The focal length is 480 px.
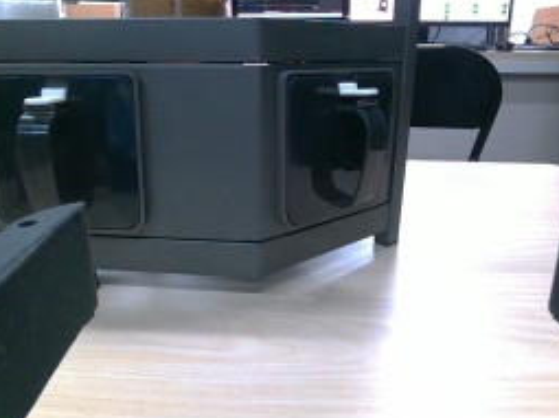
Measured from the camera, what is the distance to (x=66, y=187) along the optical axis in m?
0.21

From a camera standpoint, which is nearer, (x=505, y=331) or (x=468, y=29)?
(x=505, y=331)

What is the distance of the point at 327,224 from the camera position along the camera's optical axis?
24.6 cm

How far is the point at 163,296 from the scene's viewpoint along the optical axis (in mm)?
229

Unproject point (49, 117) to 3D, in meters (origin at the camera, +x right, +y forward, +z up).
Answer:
(-0.095, 0.193, 0.038)

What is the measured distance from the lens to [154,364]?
7.07 inches

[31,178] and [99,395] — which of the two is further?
[31,178]

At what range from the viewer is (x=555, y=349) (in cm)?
19.3

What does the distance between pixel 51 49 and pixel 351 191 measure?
0.490 ft

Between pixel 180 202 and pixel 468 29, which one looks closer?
pixel 180 202

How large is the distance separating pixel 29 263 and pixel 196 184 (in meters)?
0.14

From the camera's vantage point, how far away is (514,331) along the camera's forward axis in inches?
8.07

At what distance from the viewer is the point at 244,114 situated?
0.20 m

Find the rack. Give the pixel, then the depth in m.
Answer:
[211, 134], 0.207 m

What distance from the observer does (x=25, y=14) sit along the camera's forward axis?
23.8 cm

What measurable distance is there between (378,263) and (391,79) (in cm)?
10.0

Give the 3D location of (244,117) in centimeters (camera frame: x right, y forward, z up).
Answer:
(-1.5, 20.2, 3.9)
